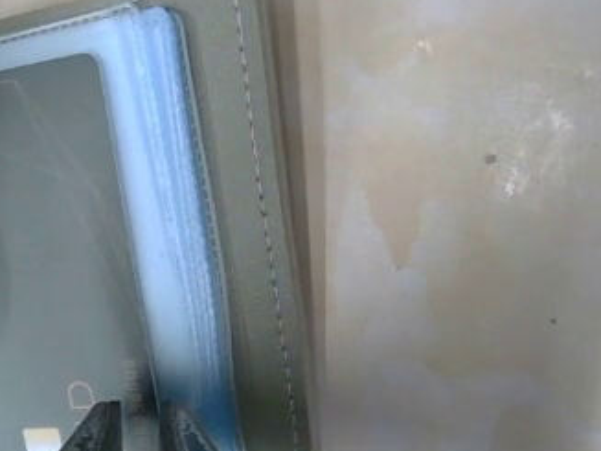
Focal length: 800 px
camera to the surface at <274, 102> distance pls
13.6 centimetres
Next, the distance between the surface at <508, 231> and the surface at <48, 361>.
8.8 centimetres
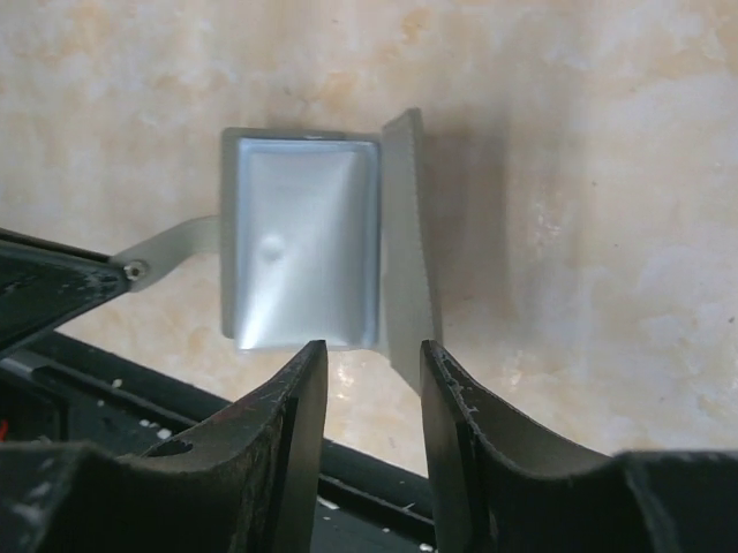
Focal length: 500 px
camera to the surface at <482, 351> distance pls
22.2 centimetres
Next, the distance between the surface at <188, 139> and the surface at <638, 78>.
23.1 centimetres
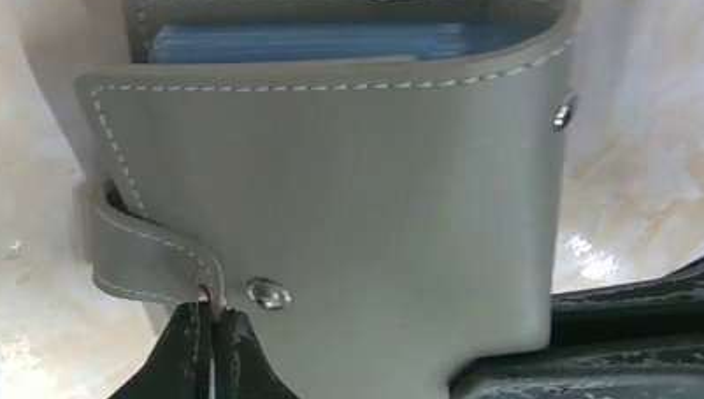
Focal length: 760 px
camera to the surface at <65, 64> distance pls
13.4 centimetres
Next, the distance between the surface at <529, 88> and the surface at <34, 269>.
10.1 centimetres
